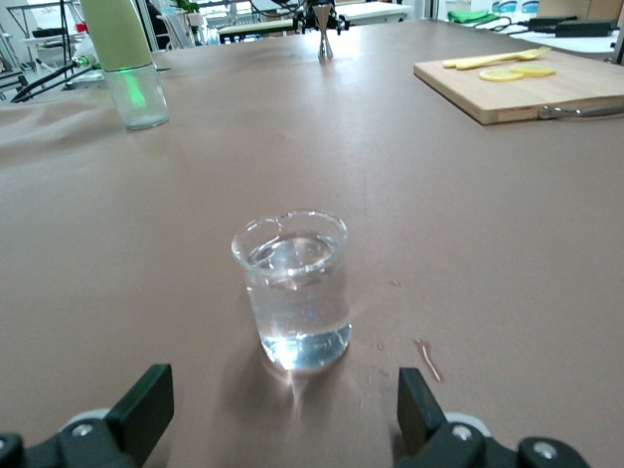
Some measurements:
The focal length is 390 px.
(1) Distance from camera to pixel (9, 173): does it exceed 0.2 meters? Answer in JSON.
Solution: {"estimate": true}
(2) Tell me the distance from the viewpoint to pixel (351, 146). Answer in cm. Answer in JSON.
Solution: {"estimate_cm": 41.2}
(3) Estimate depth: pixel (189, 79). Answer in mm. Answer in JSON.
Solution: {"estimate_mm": 912}
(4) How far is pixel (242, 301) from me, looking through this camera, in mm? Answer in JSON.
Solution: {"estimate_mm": 220}
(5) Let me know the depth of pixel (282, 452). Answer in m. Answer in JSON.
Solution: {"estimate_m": 0.144}
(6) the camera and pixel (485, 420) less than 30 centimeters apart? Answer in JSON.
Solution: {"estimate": true}
